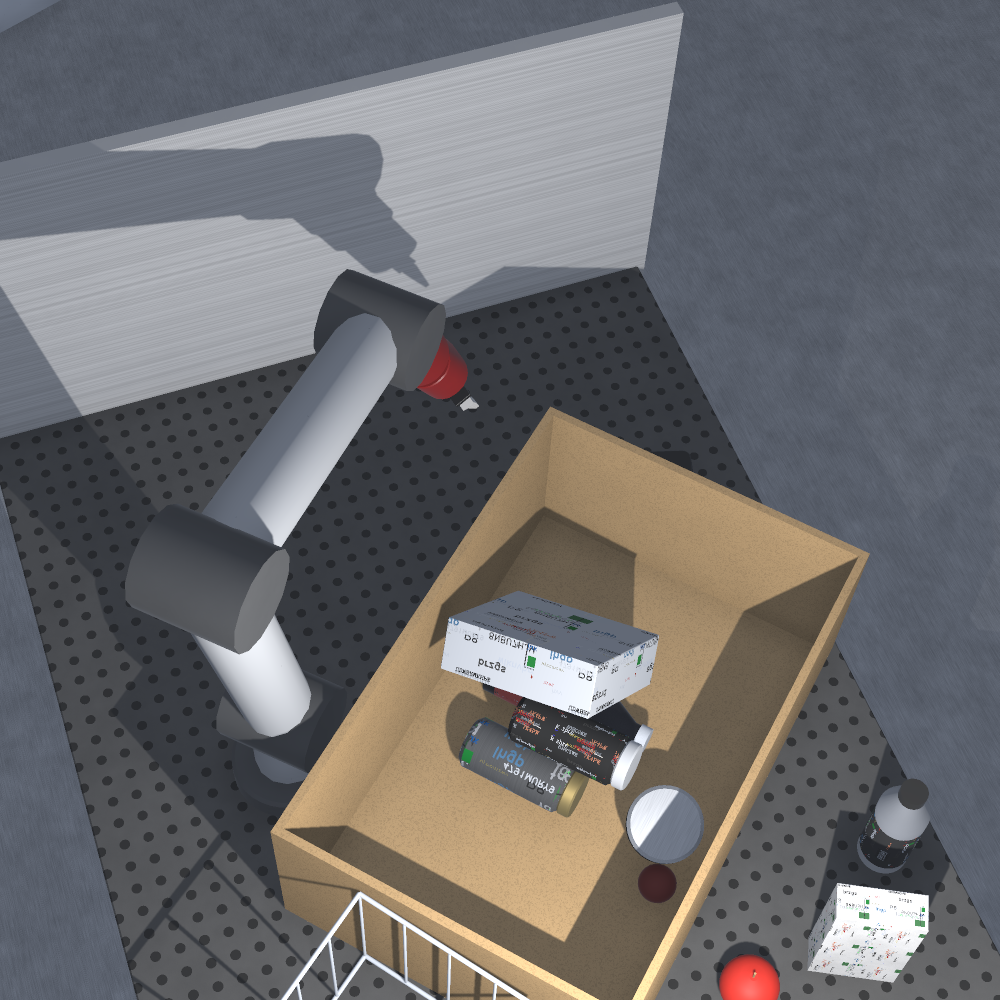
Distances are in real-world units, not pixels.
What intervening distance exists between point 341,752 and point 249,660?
23.7cm

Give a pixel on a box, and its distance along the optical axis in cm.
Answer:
(868, 932), 184.8 cm

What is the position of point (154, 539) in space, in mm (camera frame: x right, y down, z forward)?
(-294, 34, 1540)

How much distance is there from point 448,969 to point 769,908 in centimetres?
40.1

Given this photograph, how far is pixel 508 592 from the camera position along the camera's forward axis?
220.7 cm

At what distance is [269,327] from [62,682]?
0.525 metres

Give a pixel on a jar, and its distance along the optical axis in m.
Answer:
(576, 742), 1.979 m

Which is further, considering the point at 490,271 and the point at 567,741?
the point at 490,271

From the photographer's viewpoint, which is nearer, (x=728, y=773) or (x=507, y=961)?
(x=507, y=961)

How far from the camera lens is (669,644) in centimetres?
217.5

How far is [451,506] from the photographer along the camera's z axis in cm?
227.4

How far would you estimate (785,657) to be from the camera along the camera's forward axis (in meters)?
2.171

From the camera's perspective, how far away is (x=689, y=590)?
2.217 metres

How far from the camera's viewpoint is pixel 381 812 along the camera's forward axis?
2047 mm

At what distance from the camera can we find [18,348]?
218.0 centimetres

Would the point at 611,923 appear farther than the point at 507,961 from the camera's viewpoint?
Yes

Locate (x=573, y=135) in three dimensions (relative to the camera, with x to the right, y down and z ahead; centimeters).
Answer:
(9.0, -44.9, 222.4)

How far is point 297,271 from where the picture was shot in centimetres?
224.8

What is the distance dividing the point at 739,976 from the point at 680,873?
152 mm
